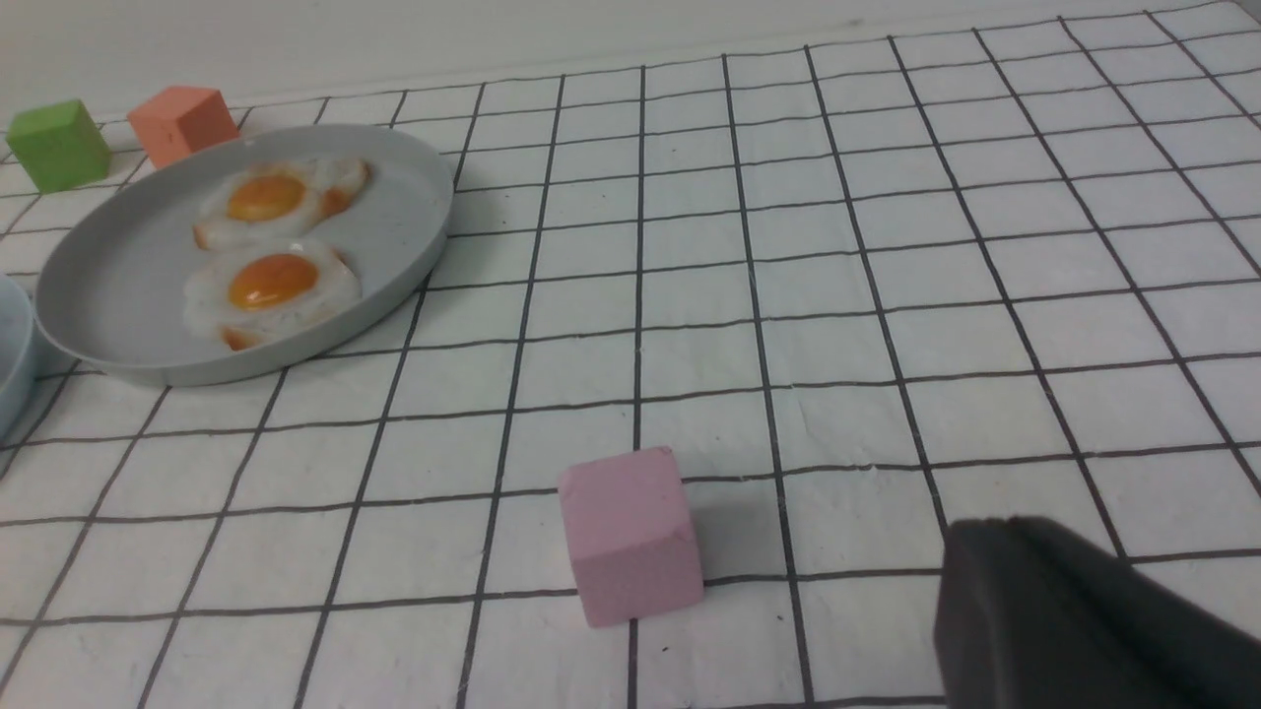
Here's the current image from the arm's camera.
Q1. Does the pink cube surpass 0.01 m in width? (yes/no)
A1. Yes

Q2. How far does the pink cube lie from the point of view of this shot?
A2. Around 0.241 m

